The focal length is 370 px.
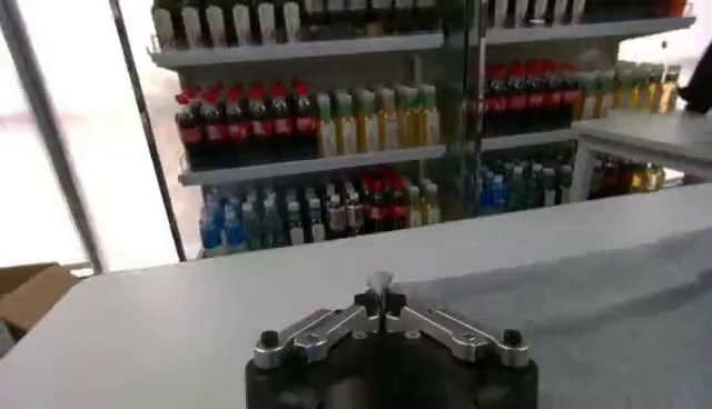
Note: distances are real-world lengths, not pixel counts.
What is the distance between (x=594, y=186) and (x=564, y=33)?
59.8 centimetres

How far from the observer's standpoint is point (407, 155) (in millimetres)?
1261

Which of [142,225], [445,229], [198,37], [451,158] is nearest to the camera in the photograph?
[445,229]

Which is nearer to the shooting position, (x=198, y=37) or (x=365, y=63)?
(x=198, y=37)

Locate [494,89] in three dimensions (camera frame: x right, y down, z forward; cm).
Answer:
(48.5, -42.4, 129.2)

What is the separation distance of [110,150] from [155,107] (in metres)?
0.307

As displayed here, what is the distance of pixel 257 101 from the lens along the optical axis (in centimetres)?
115.6

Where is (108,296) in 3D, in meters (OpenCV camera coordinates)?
(-0.281, 0.098, 0.412)

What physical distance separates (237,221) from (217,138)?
0.282 m

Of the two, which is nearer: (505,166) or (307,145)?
(307,145)

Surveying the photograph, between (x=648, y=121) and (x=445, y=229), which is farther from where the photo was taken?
(x=648, y=121)

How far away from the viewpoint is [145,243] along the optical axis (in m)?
1.895

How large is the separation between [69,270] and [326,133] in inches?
55.77

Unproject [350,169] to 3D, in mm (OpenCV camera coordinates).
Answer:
(-24, -161, 1481)

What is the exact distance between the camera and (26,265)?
5.807 ft

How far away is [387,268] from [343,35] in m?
0.983

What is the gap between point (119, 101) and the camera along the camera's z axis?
164.6cm

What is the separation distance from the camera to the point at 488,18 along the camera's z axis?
4.076ft

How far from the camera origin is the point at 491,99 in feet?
4.242

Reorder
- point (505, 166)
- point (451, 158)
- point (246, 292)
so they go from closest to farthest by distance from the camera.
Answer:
point (246, 292)
point (451, 158)
point (505, 166)

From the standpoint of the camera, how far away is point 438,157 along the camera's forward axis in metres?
1.372

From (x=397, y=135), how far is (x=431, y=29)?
36.6 centimetres

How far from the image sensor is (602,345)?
0.294 m
